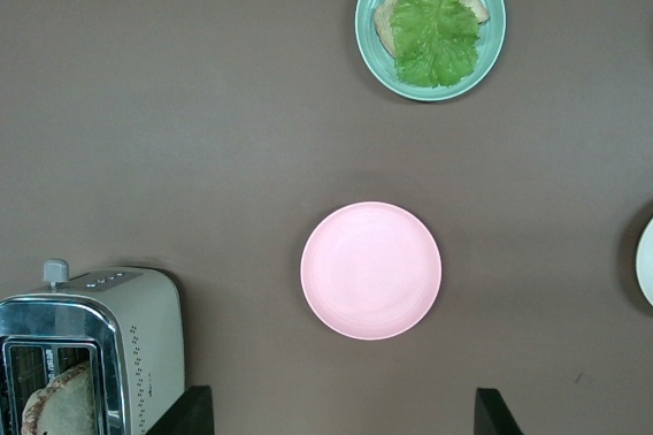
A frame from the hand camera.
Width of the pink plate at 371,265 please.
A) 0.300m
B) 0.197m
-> B
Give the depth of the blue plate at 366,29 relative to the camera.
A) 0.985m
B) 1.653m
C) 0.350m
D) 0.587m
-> D
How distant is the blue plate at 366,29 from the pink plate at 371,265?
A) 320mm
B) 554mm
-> A
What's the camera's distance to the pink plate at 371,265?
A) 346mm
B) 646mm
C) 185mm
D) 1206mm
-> B
